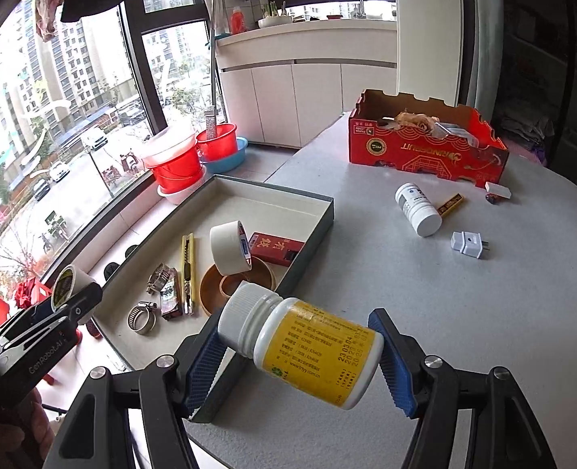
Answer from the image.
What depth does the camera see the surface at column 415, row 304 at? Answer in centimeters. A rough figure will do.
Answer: 23
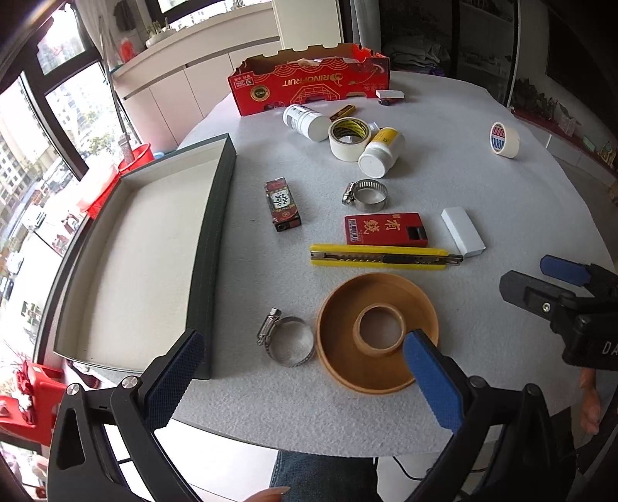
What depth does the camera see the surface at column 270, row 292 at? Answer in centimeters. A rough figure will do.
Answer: 18
